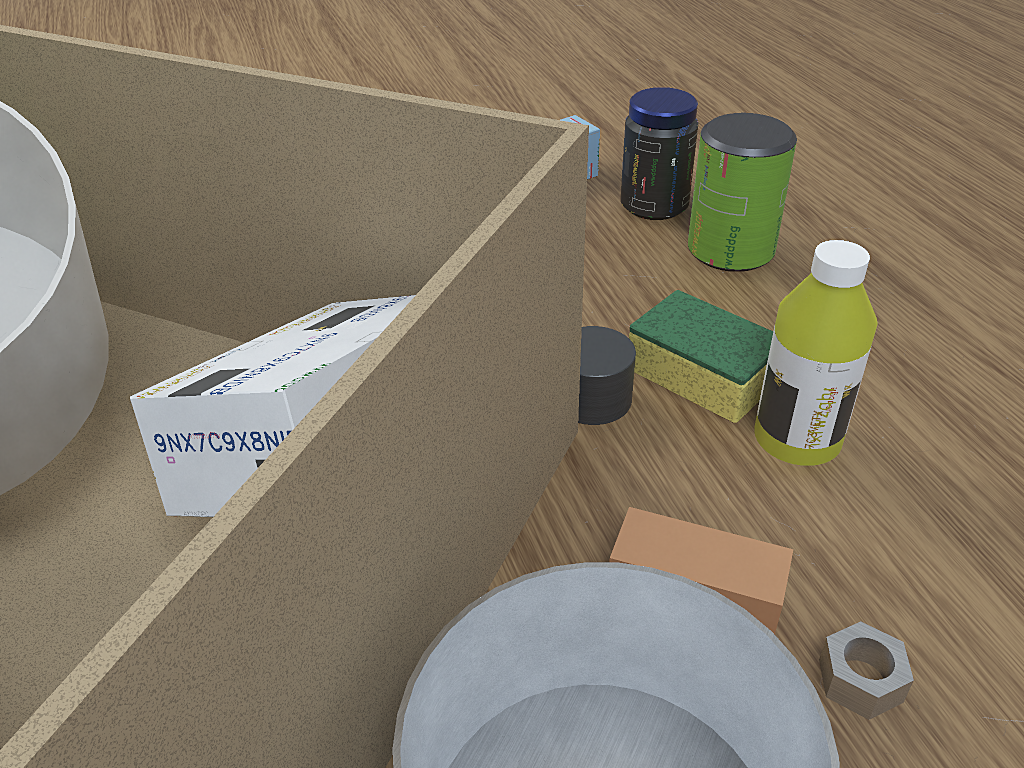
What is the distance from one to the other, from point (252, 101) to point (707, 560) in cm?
37.7

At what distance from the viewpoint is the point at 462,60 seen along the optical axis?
1148 millimetres

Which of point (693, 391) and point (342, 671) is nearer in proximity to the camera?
point (342, 671)

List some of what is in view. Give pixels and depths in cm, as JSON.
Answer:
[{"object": "jar", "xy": [659, 153], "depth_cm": 79.7}, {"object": "sponge", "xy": [702, 354], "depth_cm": 63.0}]

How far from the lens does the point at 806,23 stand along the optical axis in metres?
1.225

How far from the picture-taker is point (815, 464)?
0.603 m

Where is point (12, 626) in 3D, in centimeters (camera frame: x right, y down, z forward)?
(-27.6, 13.4, 51.6)

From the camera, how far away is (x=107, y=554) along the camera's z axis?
554 millimetres

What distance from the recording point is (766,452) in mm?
614

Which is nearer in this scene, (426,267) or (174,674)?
(174,674)

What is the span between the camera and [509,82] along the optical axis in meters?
1.093

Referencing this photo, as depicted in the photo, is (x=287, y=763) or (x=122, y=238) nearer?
(x=287, y=763)

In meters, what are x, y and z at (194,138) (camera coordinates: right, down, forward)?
(-0.205, -0.159, 0.603)

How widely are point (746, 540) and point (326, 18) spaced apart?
1.038 m

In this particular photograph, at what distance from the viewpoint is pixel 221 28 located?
125.1cm

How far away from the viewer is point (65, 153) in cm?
66.5

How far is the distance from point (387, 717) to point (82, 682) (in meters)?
0.219

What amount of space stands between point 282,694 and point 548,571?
13.4cm
